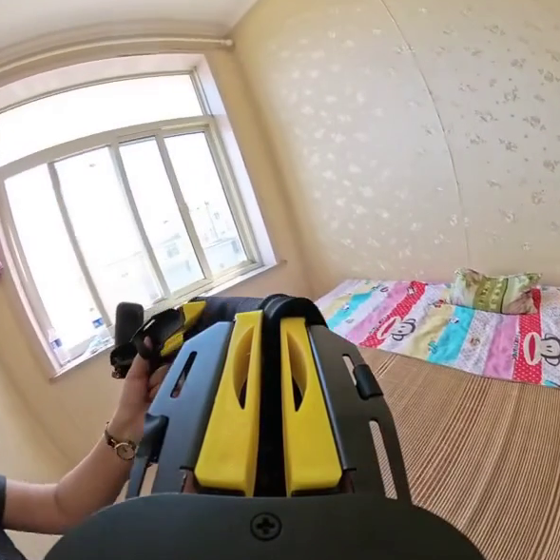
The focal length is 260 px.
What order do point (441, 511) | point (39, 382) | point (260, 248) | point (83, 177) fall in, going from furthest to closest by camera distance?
1. point (260, 248)
2. point (83, 177)
3. point (39, 382)
4. point (441, 511)

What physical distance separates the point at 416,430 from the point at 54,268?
1914 mm

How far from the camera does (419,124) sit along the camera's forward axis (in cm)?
118.8

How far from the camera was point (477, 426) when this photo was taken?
1.763ft

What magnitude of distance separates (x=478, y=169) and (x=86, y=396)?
2426mm

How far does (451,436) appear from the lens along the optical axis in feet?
1.792

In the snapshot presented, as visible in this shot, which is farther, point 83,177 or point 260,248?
point 260,248

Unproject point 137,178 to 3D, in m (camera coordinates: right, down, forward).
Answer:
(-0.954, -0.724, 1.612)

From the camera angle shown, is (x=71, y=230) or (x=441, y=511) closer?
(x=441, y=511)

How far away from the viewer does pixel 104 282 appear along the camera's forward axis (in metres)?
1.427

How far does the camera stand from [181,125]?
177.9 centimetres

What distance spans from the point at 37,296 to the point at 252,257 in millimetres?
1537

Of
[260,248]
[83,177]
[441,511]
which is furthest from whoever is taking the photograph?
[260,248]

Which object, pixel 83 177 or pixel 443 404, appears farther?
pixel 83 177

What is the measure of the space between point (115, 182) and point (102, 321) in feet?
3.024

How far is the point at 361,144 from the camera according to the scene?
1495 mm

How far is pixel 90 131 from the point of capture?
1.414 m

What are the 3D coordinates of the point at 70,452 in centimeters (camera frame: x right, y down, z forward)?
(-128.7, 100.0, 107.7)

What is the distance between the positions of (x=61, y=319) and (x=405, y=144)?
7.168ft

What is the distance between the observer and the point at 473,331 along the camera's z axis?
0.912 meters

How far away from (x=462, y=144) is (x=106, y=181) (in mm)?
2066

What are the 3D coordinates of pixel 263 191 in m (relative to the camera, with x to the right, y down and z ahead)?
(-0.117, -0.673, 1.981)

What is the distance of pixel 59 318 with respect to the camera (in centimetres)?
122.2
